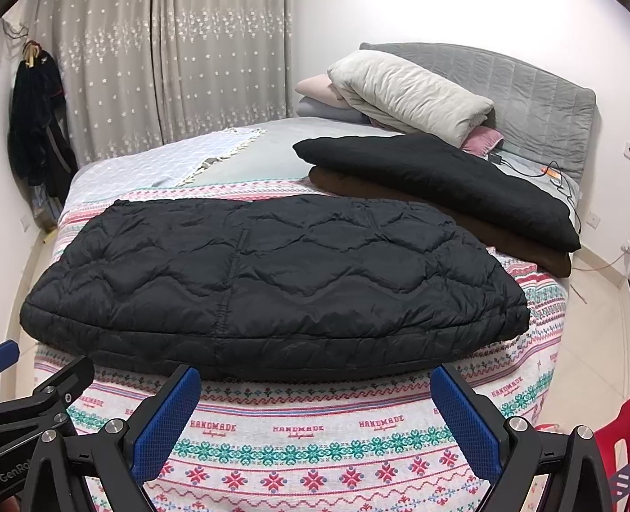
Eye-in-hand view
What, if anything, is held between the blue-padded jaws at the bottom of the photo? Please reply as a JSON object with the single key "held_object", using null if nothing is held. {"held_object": null}
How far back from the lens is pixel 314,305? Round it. 22 centimetres.
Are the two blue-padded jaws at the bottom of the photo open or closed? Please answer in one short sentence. The jaws are open.
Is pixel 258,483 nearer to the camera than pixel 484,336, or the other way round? Pixel 258,483 is in front.
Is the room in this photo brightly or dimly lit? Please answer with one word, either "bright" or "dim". Bright
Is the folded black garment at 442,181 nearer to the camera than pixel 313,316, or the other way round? Pixel 313,316, it seems.
